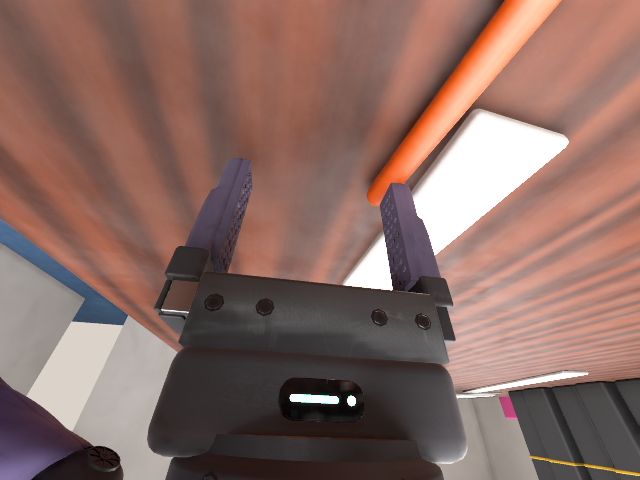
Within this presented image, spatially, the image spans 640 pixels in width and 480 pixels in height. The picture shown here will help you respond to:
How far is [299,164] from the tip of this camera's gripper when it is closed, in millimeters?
17

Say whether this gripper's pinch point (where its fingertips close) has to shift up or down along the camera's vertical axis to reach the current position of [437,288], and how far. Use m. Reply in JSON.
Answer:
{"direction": "down", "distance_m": 0.046}

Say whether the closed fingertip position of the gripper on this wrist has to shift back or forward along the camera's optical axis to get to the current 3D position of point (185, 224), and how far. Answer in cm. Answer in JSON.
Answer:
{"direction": "forward", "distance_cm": 5.1}

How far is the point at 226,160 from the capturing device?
13.2 cm

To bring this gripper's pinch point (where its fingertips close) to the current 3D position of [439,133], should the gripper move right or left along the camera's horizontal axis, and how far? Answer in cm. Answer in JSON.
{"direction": "right", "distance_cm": 4.9}

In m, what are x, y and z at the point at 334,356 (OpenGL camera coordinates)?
(0.004, -0.029, -0.062)

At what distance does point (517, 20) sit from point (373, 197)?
0.264 feet

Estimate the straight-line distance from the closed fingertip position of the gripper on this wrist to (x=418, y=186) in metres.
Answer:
0.055

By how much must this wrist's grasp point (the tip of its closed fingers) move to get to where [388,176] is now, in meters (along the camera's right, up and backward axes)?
(0.034, 0.003, 0.003)

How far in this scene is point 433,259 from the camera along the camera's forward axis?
0.322 ft

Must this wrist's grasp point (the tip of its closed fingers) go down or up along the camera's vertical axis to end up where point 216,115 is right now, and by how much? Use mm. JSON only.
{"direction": "up", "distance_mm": 28}

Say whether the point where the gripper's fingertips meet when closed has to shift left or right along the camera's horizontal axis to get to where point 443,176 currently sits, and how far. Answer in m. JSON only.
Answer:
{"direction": "right", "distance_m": 0.063}

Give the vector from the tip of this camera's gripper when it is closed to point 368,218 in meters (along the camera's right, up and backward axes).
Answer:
(0.032, -0.014, -0.040)

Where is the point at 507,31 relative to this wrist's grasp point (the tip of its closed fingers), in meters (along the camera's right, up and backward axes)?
(0.057, 0.035, 0.051)

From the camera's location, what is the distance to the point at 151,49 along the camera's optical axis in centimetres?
9.3

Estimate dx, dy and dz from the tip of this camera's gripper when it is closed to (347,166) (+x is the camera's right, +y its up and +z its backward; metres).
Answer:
(0.015, 0.011, -0.006)

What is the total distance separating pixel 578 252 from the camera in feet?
0.635

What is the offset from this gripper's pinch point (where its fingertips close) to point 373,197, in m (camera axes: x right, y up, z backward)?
(0.029, -0.005, -0.009)
